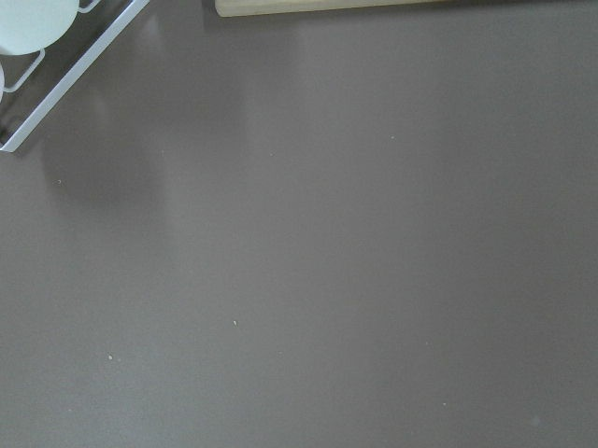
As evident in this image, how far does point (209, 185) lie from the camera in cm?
36.1

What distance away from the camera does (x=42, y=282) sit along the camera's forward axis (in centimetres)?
36.7

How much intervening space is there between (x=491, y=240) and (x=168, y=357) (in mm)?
288

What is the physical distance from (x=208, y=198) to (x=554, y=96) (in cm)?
29.5

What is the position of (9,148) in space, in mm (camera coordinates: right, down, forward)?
(-240, -64, 358)

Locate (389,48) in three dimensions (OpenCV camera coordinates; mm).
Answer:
(73, -145, 353)

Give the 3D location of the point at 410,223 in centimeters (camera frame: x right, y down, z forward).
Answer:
(9.2, -0.3, 35.9)

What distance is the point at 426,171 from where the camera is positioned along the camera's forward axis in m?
0.36

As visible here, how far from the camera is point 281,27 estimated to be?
0.35 m

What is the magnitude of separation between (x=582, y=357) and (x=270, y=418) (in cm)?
26.7

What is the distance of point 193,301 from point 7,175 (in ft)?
0.62

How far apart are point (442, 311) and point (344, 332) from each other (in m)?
0.08

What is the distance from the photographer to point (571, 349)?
362 millimetres

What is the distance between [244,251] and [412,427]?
0.673 feet

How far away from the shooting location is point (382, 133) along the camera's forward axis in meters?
0.36

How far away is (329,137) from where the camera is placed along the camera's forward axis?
0.36 m

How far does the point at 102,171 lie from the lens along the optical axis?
36.1 centimetres

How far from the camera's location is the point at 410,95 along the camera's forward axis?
354mm
